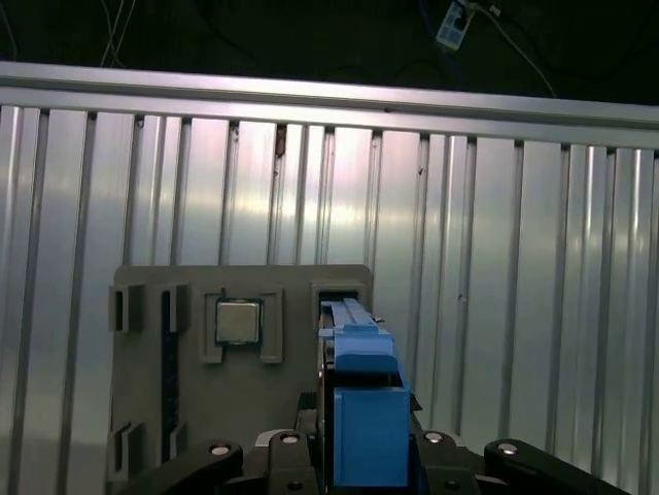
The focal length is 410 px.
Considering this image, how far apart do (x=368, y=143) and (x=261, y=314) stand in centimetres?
16.4

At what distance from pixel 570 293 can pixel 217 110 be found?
1.088ft

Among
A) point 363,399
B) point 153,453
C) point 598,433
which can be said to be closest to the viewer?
point 363,399

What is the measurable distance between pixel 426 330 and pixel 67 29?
1417 mm

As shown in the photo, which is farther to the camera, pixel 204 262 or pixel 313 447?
pixel 204 262

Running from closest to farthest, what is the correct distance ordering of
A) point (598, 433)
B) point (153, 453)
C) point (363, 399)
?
point (363, 399) < point (153, 453) < point (598, 433)

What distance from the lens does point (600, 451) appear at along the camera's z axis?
0.334 meters

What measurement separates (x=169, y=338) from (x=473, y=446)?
0.258 metres

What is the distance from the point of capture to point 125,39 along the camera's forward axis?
3.911ft

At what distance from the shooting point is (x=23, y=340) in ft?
1.090

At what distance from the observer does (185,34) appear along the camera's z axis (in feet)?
3.898

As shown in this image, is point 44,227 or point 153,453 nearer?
point 153,453

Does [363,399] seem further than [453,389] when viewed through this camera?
No

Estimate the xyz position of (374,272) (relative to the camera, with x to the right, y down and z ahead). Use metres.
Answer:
(0.038, 0.016, 0.337)

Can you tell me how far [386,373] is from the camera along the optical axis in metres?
0.117

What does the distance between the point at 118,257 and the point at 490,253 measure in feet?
1.011

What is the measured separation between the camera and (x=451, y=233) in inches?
13.33

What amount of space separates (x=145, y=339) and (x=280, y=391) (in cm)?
11.6

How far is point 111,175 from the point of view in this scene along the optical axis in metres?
0.338

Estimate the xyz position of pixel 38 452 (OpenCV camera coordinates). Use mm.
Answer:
(-236, 162, 330)

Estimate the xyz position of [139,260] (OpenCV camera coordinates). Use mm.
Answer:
(-156, 6, 335)

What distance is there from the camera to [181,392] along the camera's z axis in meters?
0.325

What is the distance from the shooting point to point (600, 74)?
3.902 ft
